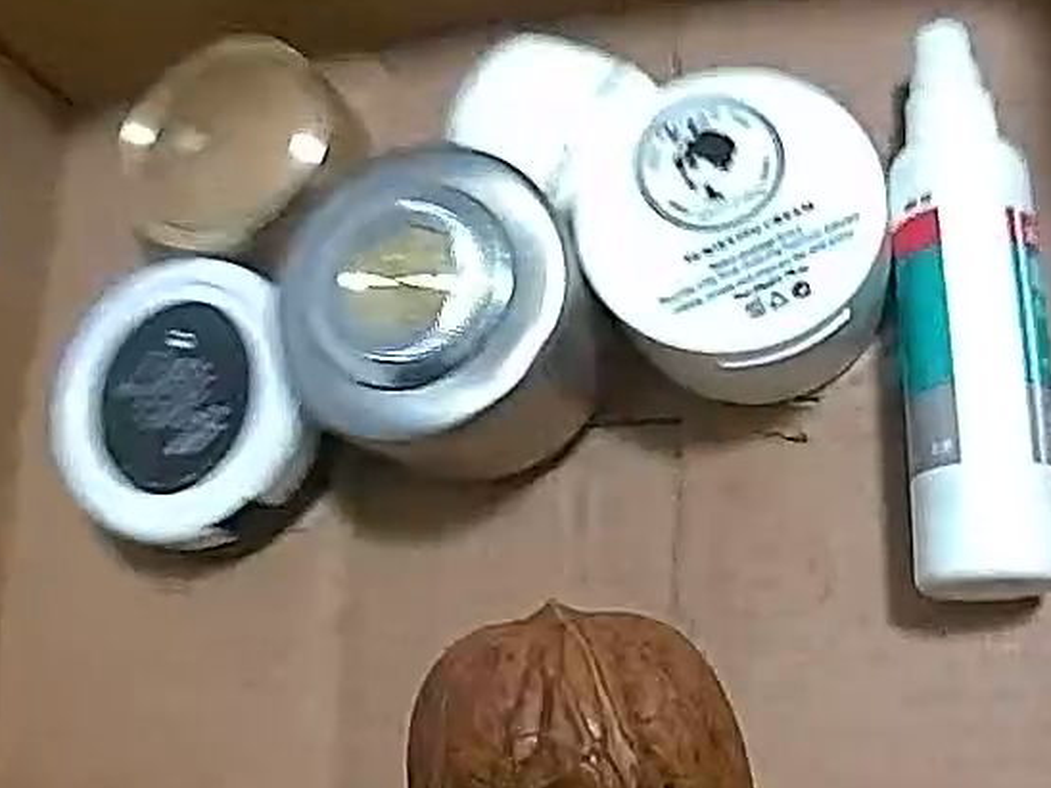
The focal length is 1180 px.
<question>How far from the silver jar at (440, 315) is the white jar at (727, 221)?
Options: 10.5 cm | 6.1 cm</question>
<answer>6.1 cm</answer>
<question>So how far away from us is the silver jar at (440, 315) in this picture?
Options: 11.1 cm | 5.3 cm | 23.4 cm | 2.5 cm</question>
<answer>23.4 cm</answer>
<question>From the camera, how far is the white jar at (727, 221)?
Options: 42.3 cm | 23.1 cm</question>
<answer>23.1 cm</answer>
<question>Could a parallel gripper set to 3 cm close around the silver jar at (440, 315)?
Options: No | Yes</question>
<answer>No</answer>
